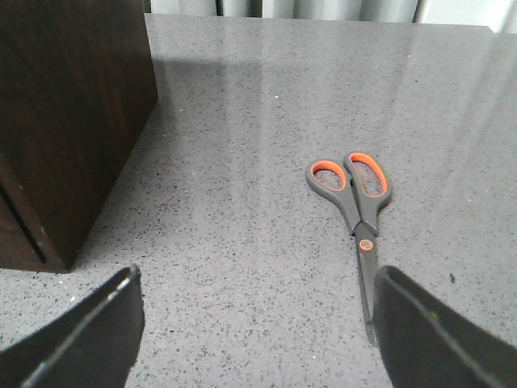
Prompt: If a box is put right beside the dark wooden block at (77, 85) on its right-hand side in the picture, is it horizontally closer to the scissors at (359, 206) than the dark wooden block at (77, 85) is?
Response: yes

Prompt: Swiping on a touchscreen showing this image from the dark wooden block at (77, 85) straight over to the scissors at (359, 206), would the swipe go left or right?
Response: right

